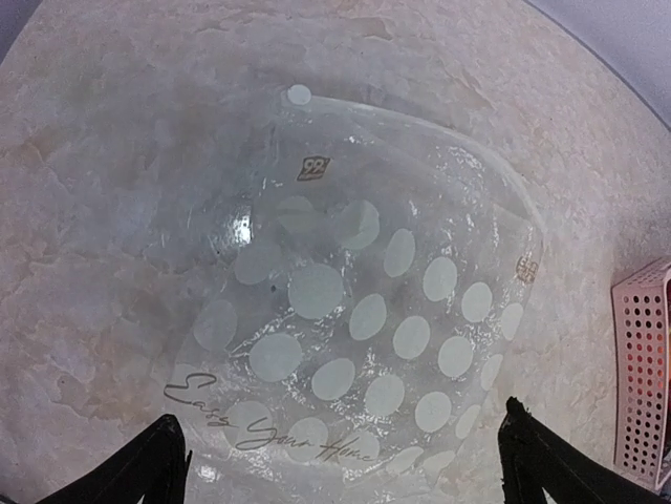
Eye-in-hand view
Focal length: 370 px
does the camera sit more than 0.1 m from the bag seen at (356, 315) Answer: yes
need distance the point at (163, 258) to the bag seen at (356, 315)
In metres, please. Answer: 0.142
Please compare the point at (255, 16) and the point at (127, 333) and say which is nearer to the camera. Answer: point at (127, 333)
